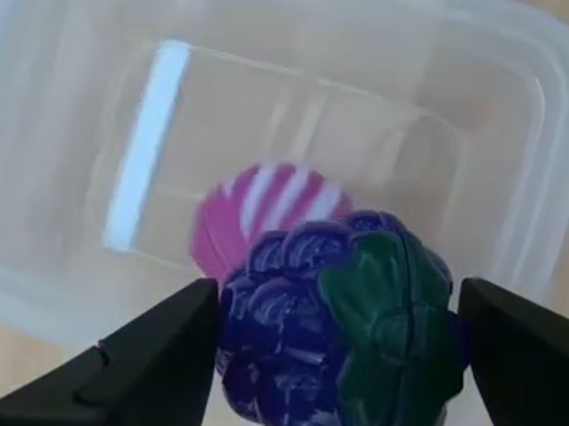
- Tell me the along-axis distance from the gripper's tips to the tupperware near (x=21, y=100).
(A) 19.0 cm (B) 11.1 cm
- B
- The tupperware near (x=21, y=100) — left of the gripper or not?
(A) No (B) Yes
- B
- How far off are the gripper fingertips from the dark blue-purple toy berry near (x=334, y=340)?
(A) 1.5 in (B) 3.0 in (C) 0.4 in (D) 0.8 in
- D
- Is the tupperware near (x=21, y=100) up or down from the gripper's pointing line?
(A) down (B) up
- B
